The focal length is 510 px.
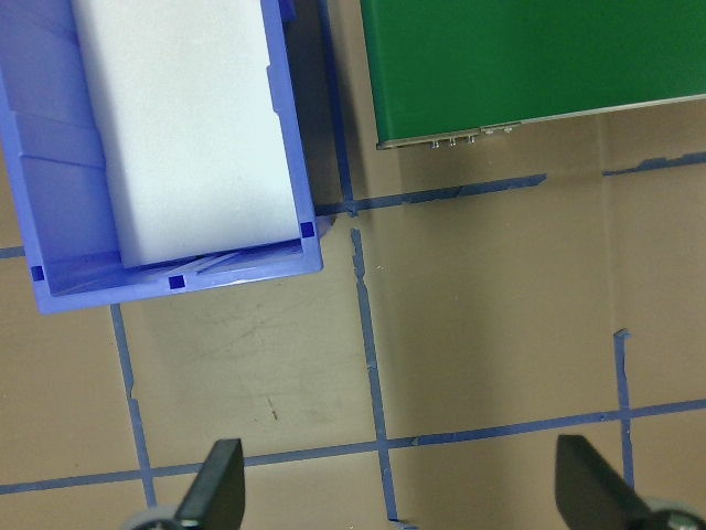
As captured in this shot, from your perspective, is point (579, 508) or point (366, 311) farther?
point (366, 311)

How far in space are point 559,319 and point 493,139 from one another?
17.8 cm

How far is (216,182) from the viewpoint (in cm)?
44.6

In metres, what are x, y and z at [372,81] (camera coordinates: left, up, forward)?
(-0.011, 0.142, 0.394)

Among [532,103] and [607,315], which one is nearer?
[532,103]

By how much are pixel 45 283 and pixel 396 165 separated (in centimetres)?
29.2

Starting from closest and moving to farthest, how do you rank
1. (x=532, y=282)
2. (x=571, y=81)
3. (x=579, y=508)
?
(x=579, y=508)
(x=571, y=81)
(x=532, y=282)

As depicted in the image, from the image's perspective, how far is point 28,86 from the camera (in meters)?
0.363

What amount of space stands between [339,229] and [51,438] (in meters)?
0.360

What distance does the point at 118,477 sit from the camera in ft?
1.692

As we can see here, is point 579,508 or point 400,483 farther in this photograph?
point 400,483

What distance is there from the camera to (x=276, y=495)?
513 mm

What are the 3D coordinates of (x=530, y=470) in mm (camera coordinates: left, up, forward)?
(-169, -201, 500)

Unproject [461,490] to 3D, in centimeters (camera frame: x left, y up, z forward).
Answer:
(-10.3, -22.3, 50.5)

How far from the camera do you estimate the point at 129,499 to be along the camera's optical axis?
20.42 inches

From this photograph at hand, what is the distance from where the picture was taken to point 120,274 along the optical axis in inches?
16.98

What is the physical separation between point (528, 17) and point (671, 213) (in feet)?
0.737

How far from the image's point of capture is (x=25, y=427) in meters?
0.511

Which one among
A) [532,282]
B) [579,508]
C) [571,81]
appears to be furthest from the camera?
[532,282]

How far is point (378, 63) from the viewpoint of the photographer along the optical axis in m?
0.385

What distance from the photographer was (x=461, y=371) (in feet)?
1.600

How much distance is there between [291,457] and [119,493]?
7.15 inches

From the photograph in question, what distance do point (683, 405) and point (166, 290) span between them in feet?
1.564
